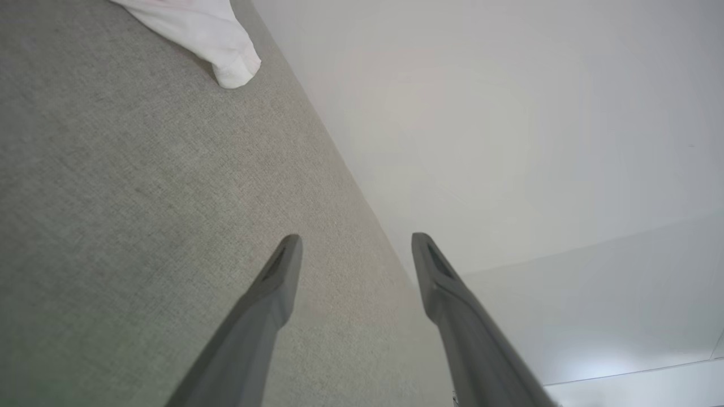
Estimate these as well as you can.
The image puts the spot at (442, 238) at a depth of 77.1 cm.
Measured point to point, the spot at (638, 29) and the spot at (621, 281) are 70.8 cm apart.
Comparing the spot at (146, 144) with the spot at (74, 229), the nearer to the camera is the spot at (74, 229).
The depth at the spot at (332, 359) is 24.6 cm.
